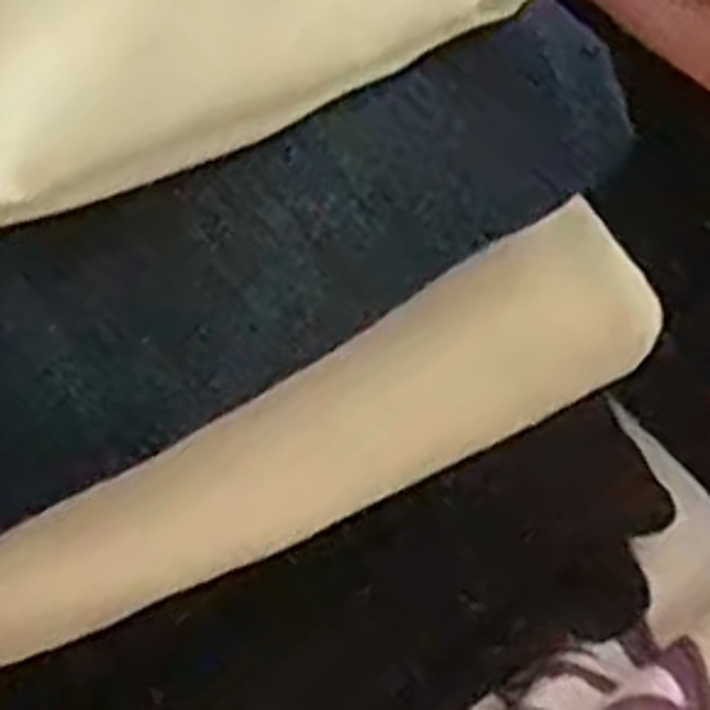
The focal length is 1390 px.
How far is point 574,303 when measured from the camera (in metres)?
0.42

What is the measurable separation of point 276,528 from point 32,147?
0.449 ft

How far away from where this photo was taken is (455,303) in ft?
1.30

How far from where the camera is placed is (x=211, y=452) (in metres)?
0.38

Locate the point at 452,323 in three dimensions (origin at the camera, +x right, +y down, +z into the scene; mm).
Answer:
(28, -9, 400)

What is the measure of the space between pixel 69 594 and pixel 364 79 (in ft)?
0.53

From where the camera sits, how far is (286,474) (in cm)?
39.7

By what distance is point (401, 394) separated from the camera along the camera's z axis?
0.41 meters

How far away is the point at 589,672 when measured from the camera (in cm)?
47.2

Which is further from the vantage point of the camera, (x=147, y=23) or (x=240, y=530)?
(x=240, y=530)

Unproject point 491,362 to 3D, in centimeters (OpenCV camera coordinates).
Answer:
(4.0, 0.2, 41.7)

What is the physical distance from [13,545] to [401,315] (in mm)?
121

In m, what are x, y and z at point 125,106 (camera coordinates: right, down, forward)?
(-0.057, -0.062, 0.342)

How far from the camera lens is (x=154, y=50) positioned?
0.35 metres

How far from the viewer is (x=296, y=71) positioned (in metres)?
0.35

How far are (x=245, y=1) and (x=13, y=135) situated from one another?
71 mm

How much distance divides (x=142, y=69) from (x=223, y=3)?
0.094 feet

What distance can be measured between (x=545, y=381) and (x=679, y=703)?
12.2 cm

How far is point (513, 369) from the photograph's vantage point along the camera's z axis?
42.4cm

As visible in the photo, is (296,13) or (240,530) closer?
(296,13)
